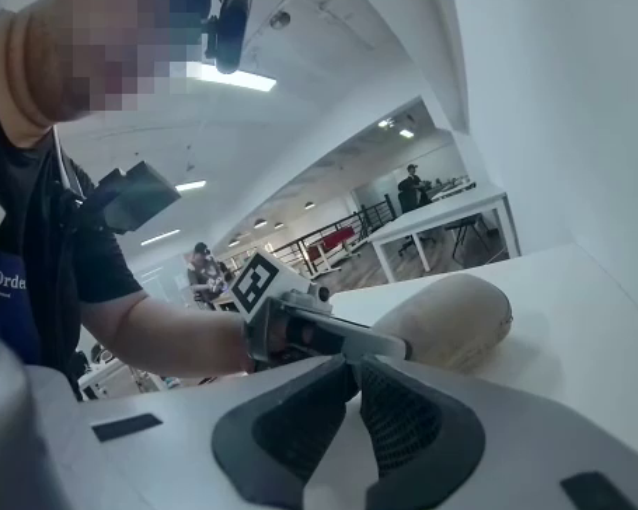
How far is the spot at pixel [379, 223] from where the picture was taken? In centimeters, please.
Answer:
Close to 498.5 cm.
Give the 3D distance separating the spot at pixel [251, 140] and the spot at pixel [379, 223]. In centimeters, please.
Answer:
Best guess: 357.8 cm.
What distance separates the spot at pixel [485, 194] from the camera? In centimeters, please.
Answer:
113.4 cm.
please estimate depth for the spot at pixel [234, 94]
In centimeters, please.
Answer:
Roughly 274.9 cm from the viewpoint.
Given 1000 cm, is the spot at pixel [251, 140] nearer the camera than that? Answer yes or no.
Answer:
Yes.
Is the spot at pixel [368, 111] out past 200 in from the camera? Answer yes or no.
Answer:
No.
